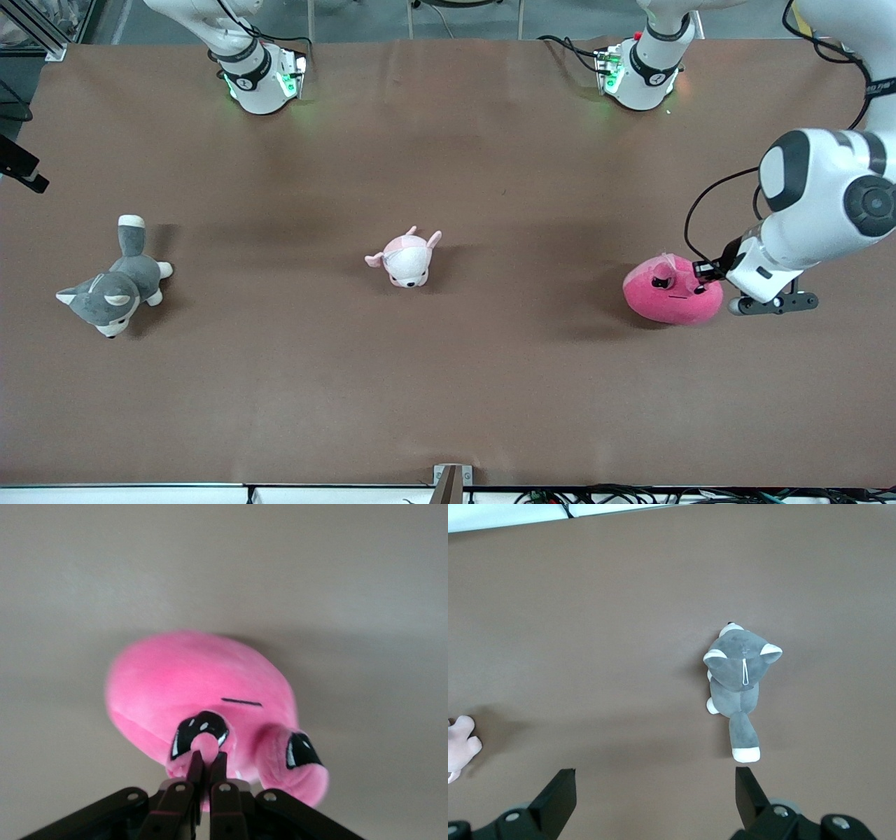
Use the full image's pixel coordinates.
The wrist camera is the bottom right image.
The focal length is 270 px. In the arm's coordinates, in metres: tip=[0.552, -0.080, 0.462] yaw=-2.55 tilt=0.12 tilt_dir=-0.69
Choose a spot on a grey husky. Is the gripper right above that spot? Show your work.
Grey husky: at (737, 686)
Going straight down, the gripper lands at: (674, 699)
Offset right in the picture ≈ 0.118 m
Offset up in the picture ≈ 0.034 m
Picture right, in the arm's axes = (cos(yaw), sin(yaw)) = (cos(-2.55), sin(-2.55)) = (-0.830, -0.558)
Picture up, in the arm's axes = (-sin(yaw), cos(yaw)) = (0.558, -0.830)
Move = offset right × picture right + offset up × picture up = 0.118 × (-0.830, -0.558) + 0.034 × (0.558, -0.830) = (-0.079, -0.094) m
New position = tip + move = (0.552, -0.080) + (-0.079, -0.094) = (0.473, -0.174) m
Distance to move = √((-0.079)² + (-0.094)²) = 0.123 m
Lined up (within 0.02 m)? 0.123 ≥ 0.02, so no
